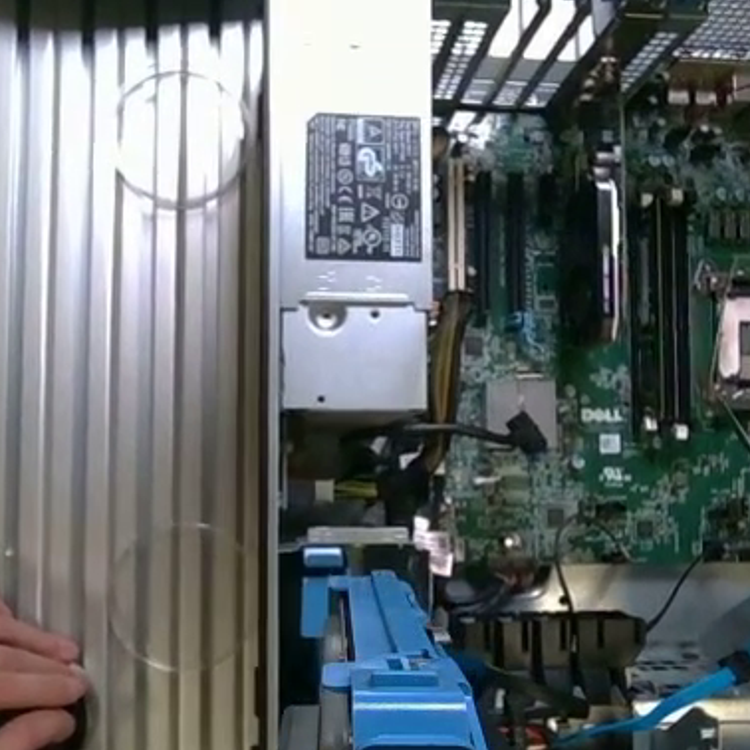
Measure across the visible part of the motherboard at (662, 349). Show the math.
Physical size ≈ 29.2 cm
Endpoints: (654, 108), (670, 562)
Size in the image = √((670 − 654)² + (562 − 108)²) = 454 px
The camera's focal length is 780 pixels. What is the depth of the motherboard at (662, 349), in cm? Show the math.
Distance from the camera = focal length × physical size / size in the image = 780 × 29.2 / 454 = 50.2 cm
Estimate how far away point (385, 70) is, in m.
0.340
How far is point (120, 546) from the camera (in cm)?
49.0
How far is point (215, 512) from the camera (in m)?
0.496
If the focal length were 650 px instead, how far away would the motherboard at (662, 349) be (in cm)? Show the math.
Distance from the camera = focal length × physical size / size in the image = 650 × 29.2 / 454 = 41.8 cm
